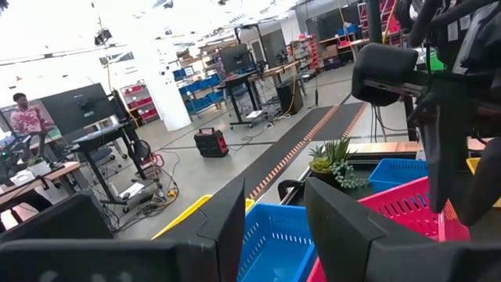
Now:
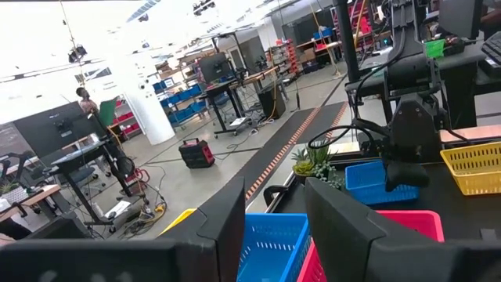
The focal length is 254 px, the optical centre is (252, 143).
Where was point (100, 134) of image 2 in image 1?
[120, 116]
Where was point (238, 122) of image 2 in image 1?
[254, 115]
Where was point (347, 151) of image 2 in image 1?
[367, 152]
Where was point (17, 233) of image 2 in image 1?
[39, 204]
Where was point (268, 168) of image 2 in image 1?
[281, 163]
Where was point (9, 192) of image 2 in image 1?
[33, 165]
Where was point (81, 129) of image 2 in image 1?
[103, 111]
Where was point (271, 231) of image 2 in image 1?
[288, 223]
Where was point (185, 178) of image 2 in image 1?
[198, 166]
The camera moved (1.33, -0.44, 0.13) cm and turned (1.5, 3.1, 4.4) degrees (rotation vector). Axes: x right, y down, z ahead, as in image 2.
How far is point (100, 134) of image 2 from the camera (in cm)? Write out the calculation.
Same point in image 1: (120, 116)
Lens distortion: small
Without the rotation = (120, 116) rotated by (-1.5, -3.1, -4.4) degrees = (101, 133)
Disparity in x = 101 − 100 = 1 px, too small to triangulate
Depth ≈ 306.9 cm
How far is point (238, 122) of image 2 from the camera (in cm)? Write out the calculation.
Same point in image 1: (254, 115)
Lens distortion: small
Without the rotation = (254, 115) rotated by (-1.5, -3.1, -4.4) degrees = (238, 122)
Disparity in x = 238 − 238 = 0 px, too small to triangulate
Depth ≈ 456.2 cm
